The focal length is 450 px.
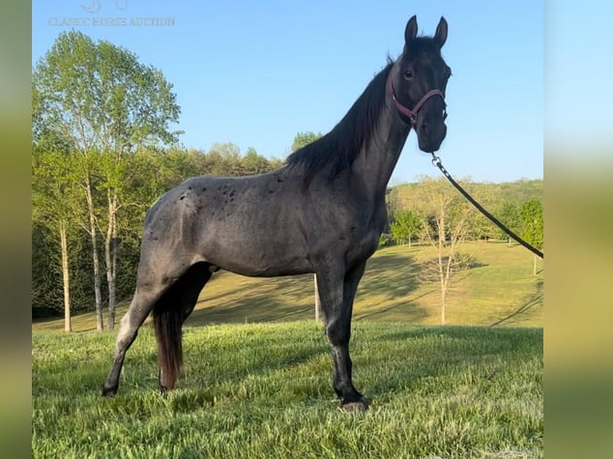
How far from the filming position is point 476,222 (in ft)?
41.7

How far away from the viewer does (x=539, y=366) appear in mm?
4642

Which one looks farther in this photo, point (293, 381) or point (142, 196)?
point (142, 196)

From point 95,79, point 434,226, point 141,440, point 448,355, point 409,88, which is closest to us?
point 141,440

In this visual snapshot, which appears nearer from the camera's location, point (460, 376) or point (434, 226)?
point (460, 376)

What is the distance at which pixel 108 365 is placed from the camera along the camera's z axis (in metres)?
4.72

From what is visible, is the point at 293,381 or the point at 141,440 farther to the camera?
the point at 293,381

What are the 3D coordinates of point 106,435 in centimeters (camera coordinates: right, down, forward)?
(-128, 132, 283)

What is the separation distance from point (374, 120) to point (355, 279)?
1.33 meters

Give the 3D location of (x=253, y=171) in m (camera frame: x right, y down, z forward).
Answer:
(-1.29, -1.42, 10.86)

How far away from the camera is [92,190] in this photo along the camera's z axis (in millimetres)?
10144

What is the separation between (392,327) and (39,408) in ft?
22.1

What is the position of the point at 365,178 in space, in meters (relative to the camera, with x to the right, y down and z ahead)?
(0.47, -0.41, 3.59)

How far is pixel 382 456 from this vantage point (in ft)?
8.05

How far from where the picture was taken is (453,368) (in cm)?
465

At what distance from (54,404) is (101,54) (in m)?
7.66

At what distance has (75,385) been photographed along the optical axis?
4001 millimetres

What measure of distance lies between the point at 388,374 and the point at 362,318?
381 inches

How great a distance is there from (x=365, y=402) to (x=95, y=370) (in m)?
2.79

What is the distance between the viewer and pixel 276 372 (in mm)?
4479

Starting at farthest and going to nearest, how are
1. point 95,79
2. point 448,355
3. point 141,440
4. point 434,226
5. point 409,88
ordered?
point 434,226 > point 95,79 > point 448,355 > point 409,88 > point 141,440

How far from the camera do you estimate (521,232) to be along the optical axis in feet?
21.8

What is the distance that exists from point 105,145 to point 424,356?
27.1 ft
